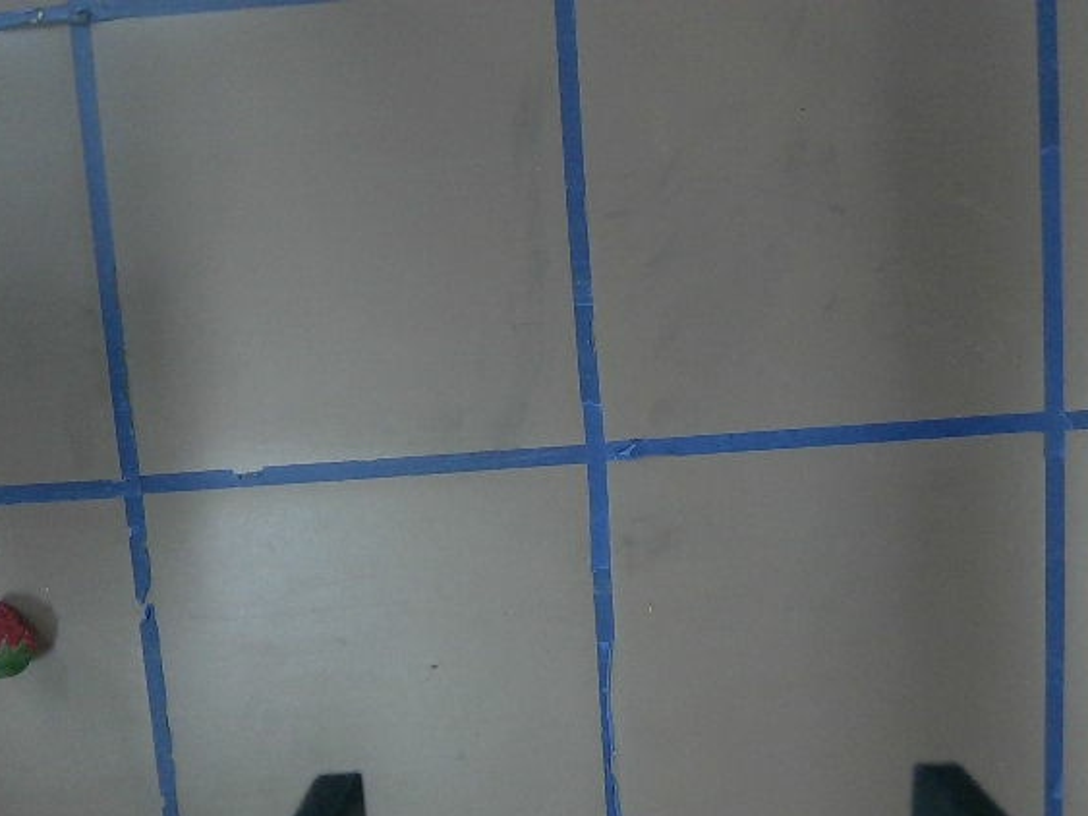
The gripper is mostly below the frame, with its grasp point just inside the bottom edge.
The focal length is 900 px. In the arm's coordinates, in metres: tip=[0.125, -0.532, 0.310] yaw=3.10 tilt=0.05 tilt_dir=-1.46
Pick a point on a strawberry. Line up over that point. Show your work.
Strawberry: at (2, 642)
Spot straight below the gripper: (600, 546)
Offset right in the image ≈ -0.305 m
Offset up in the image ≈ -0.039 m
Image right, in the arm's axes = (cos(yaw), sin(yaw)) = (cos(3.10), sin(3.10)) = (-0.999, 0.042)
Image up, in the arm's axes = (-sin(yaw), cos(yaw)) = (-0.042, -0.999)
Move = offset right × image right + offset up × image up = -0.305 × (-0.999, 0.042) + (-0.039) × (-0.042, -0.999) = (0.306, 0.026) m
Target = tip + move = (0.125, -0.532) + (0.306, 0.026) = (0.431, -0.506) m
Distance to move = √(0.306² + 0.026²) = 0.307 m
Already lined up (within 0.02 m)? 0.307 ≥ 0.02, so no
